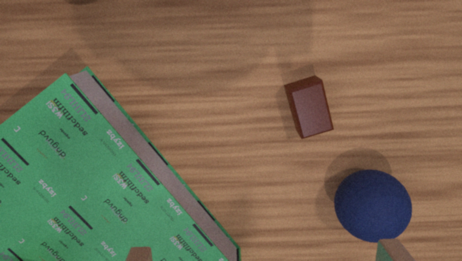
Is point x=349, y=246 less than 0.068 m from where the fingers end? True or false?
false
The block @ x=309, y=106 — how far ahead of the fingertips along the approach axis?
0.09 m ahead.
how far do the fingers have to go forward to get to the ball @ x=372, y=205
Looks like 0.07 m.
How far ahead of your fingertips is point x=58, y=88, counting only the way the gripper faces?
Around 0.09 m to go.
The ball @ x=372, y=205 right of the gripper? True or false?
true
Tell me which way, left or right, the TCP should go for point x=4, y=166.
I'd say left.
